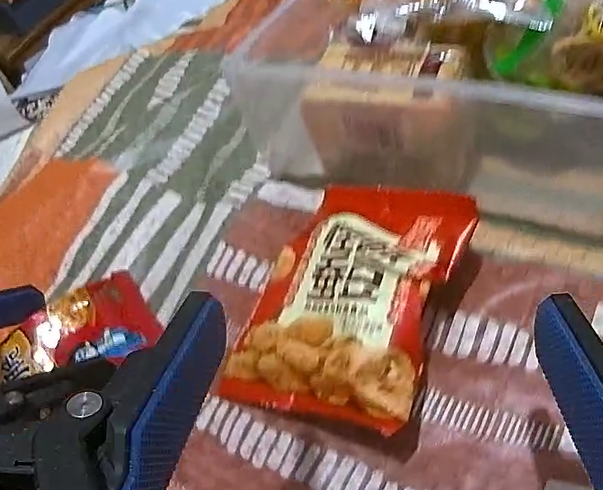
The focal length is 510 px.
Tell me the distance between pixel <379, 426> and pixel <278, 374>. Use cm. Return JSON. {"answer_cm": 4.7}
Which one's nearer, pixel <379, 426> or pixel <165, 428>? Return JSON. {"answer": "pixel <165, 428>"}
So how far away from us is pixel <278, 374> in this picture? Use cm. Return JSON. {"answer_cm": 18.6}
